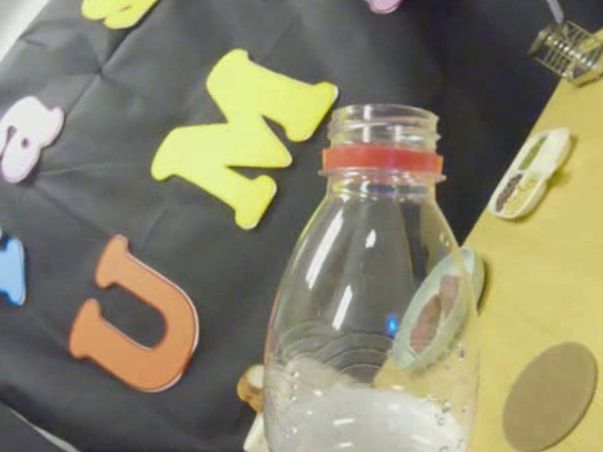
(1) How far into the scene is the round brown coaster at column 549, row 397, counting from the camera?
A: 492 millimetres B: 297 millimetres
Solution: B
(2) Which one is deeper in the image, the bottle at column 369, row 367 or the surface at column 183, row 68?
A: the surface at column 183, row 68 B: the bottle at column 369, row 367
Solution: A
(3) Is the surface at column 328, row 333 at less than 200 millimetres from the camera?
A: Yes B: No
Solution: A
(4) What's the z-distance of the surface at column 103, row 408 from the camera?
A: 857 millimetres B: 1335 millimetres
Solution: A
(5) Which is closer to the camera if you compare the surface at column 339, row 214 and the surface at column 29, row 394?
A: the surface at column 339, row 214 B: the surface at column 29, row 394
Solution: A
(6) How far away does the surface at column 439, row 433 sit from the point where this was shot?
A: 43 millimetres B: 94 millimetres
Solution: B
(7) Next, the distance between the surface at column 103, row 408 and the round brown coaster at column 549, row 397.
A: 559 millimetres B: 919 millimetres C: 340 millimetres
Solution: B
